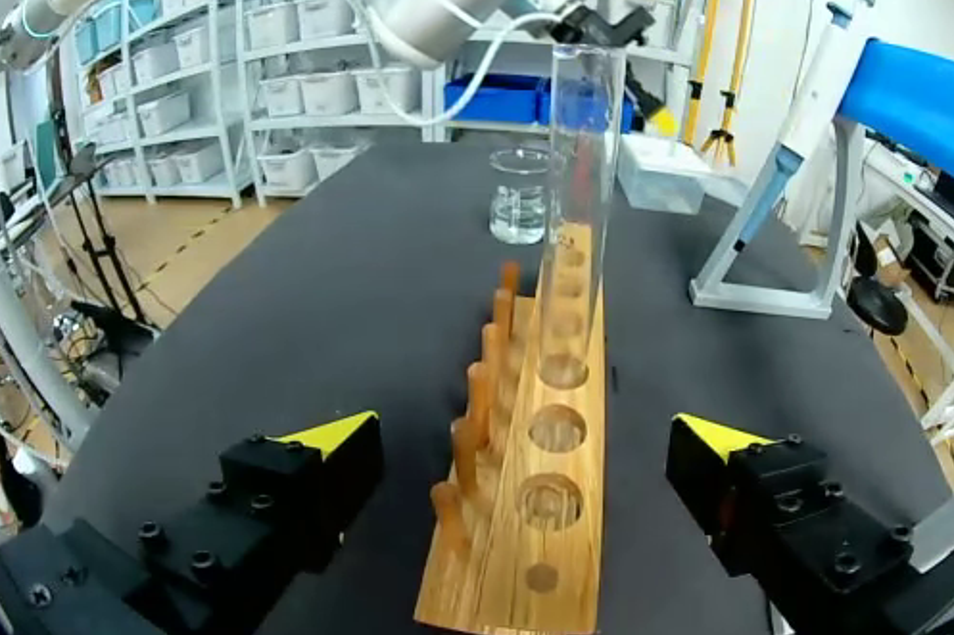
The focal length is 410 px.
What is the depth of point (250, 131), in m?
1.838
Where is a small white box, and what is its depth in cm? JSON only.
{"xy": [331, 93], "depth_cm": 169.2}
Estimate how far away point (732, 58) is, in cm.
182.9
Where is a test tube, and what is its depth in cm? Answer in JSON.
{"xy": [586, 83], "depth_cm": 9.6}
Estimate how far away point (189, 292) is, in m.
1.396
